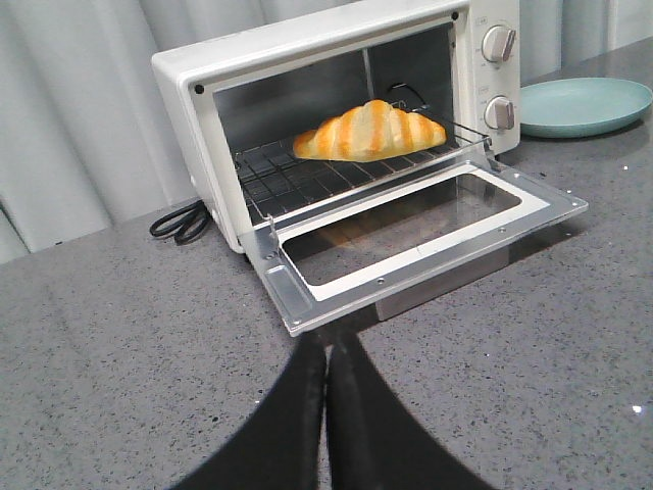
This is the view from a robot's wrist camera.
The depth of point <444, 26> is 51.5 cm.
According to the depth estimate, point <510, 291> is 41.6 cm from the camera.
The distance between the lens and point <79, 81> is 60.0 cm.
